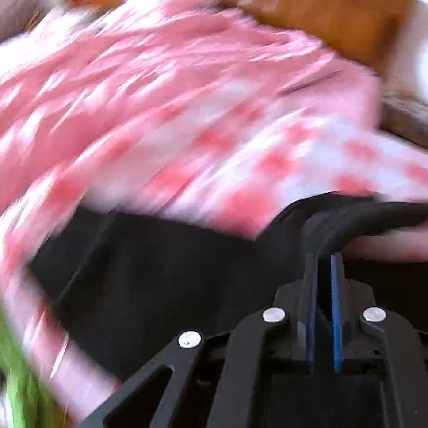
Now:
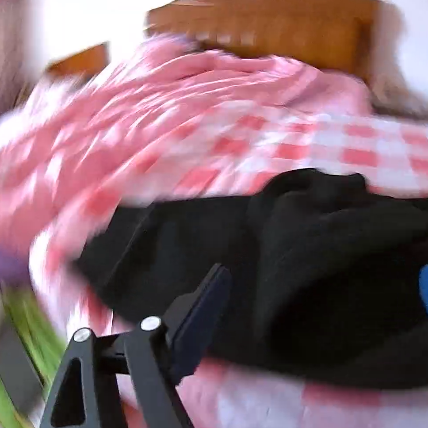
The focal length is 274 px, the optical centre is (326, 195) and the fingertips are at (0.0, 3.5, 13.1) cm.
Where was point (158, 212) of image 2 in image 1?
[116, 226]
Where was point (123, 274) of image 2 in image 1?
[78, 293]
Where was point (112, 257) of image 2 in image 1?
[68, 270]
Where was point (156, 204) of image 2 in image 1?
[116, 213]
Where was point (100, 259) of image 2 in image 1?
[55, 269]
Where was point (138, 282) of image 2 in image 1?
[95, 307]
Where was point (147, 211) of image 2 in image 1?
[107, 220]
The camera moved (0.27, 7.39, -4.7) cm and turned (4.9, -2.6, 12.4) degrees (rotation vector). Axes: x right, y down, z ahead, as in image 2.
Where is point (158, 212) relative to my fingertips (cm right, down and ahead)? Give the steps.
Match in image 1: (116, 226)
Lens distortion: too large to triangulate
Depth by eye ≈ 26.9 cm
Right of the camera ≈ -19.0 cm
Down from the camera ≈ 1.9 cm
From the fingertips = (right, down, depth) - fingertips = (-19.0, 1.9, 26.9) - (0.0, 3.5, 13.1) = (-19.0, -1.6, 13.8) cm
Between the fingers? no
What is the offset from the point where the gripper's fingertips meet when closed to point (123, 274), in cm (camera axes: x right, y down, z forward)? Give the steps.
Match in image 1: (78, 293)
Lens distortion: too large to triangulate
Depth by eye ≈ 19.9 cm
Right of the camera ≈ -19.2 cm
Down from the camera ≈ 7.5 cm
From the fingertips = (right, down, depth) - fingertips = (-19.2, 7.5, 19.9) - (0.0, 3.5, 13.1) = (-19.2, 4.0, 6.8) cm
Between the fingers? no
